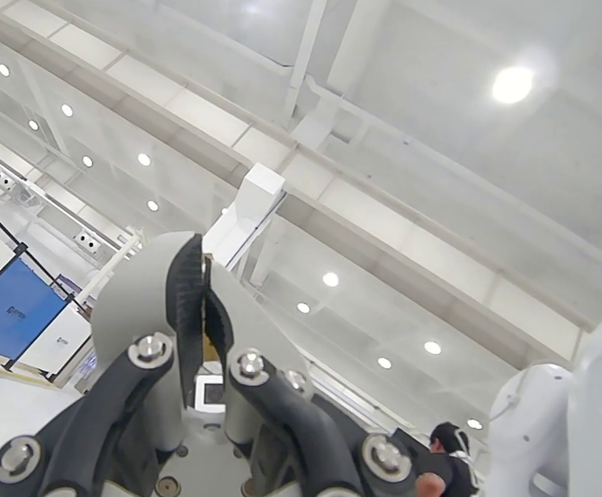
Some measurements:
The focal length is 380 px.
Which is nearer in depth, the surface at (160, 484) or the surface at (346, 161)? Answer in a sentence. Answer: Looking at the surface at (160, 484) and the surface at (346, 161), the camera sits closer to the surface at (160, 484).
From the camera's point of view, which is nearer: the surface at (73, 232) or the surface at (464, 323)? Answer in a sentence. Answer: Checking the surface at (73, 232) against the surface at (464, 323), the one with less depth is the surface at (464, 323).
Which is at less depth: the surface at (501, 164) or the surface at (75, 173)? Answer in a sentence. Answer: Comparing the surface at (501, 164) and the surface at (75, 173), the smaller distance from the camera belongs to the surface at (501, 164).
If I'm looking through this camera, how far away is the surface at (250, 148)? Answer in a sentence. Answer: The estimated depth of the surface at (250, 148) from the camera is 16.7 feet.
